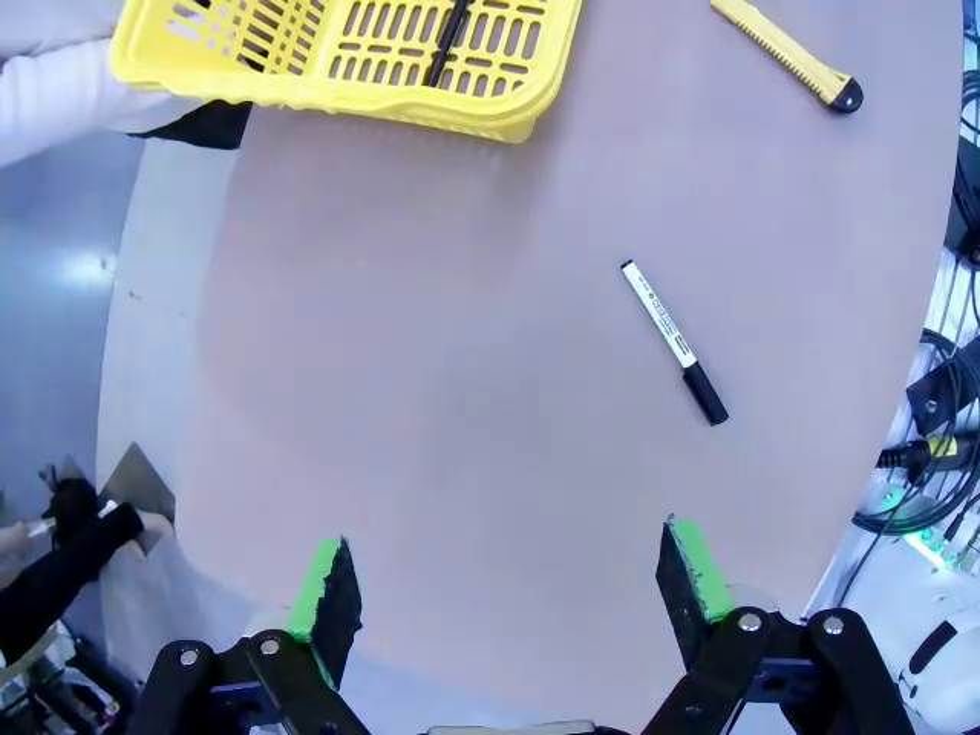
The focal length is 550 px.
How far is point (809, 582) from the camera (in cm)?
39.9
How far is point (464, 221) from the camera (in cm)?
40.2
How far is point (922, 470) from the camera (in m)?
0.473
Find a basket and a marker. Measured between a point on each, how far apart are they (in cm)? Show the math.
Basket: pixel (356, 57), depth: about 38.8 cm
Marker: pixel (695, 378), depth: about 38.4 cm
Gap across the image: about 36.5 cm
Depth gap = 38.8 - 38.4 = 0.4 cm
Straight-line distance = sqrt(gap across the image^2 + depth gap^2) = sqrt(36.5^2 + 0.4^2) = 36.5 cm
